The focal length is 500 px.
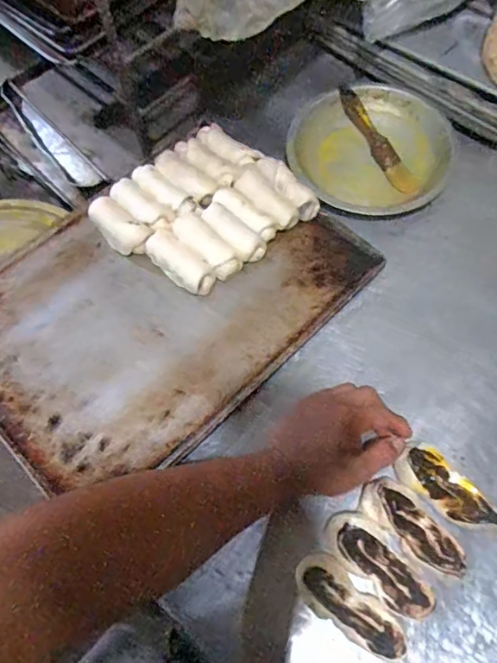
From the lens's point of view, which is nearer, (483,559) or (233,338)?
(483,559)

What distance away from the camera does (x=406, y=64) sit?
67.6cm

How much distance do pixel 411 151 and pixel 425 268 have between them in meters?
0.191

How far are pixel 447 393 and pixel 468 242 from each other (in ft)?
0.616

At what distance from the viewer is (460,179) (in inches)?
25.48

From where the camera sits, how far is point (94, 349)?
558 mm

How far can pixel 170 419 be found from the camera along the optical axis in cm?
53.1

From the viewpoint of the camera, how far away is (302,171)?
0.649m

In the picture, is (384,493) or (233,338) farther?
(233,338)

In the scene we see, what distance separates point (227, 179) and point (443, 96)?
0.312 m

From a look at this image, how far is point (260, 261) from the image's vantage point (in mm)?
611

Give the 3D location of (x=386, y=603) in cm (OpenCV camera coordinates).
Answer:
(12.1, 23.9, 44.3)

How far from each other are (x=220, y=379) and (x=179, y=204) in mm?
225

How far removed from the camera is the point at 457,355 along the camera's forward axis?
559 mm

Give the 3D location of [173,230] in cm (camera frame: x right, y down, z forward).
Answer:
(-9.1, -12.1, 60.4)

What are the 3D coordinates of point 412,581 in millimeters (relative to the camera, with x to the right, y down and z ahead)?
(146, 223, 448)

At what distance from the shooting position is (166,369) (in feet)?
1.812

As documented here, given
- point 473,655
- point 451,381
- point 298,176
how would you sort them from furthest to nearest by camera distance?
point 298,176 > point 451,381 > point 473,655

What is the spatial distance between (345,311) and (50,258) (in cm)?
35.9

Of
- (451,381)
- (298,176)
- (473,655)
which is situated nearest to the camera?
(473,655)

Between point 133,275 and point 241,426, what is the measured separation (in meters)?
0.227

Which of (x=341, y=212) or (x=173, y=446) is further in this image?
(x=341, y=212)

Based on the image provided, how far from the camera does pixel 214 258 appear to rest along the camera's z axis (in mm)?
599
